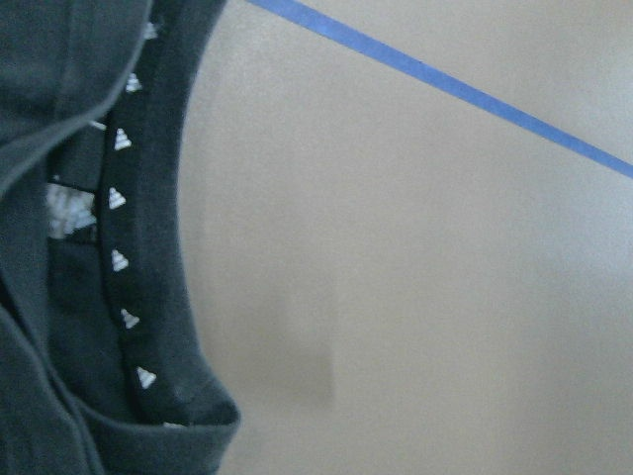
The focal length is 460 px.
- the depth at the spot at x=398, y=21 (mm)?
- 225 mm
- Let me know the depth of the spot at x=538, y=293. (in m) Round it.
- 0.27 m
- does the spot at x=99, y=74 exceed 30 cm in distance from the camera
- no
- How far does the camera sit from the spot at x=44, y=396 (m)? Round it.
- 0.11 m
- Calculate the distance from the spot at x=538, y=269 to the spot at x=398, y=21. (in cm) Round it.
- 16 cm
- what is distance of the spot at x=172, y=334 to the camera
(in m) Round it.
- 0.15 m
